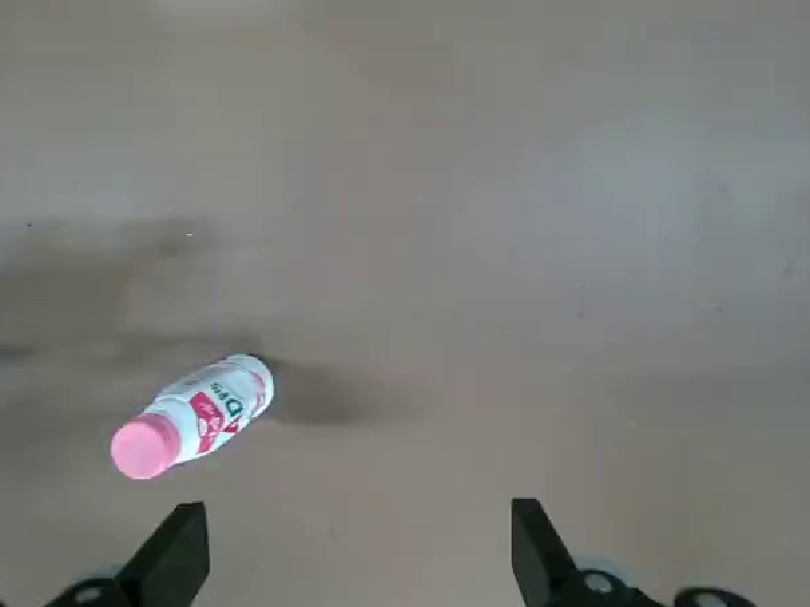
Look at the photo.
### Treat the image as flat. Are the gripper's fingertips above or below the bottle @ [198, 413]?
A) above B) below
B

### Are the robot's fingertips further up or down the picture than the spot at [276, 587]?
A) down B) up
B

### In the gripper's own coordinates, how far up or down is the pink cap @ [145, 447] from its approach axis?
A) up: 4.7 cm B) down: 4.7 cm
B

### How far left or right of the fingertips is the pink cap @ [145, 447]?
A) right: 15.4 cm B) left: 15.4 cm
B

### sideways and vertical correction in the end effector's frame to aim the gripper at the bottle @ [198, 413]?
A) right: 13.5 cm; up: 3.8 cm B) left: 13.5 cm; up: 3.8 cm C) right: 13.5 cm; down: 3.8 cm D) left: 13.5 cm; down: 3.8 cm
D

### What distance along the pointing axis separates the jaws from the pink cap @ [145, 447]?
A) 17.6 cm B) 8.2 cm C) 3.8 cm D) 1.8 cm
A

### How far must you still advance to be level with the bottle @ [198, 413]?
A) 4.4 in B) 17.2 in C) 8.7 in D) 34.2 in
C

